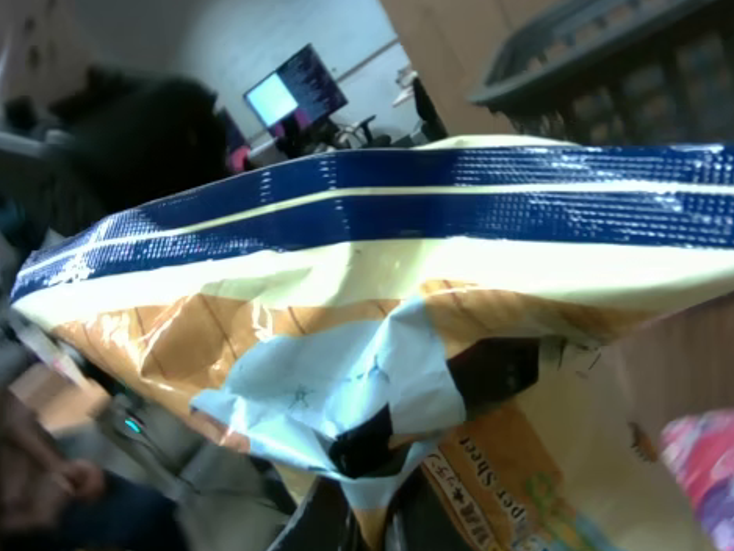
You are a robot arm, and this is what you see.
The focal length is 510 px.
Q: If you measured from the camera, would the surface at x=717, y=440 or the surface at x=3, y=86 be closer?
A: surface at x=3, y=86
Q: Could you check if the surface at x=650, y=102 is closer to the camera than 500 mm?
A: Yes
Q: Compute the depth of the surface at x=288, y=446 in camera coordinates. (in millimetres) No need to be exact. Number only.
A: 75
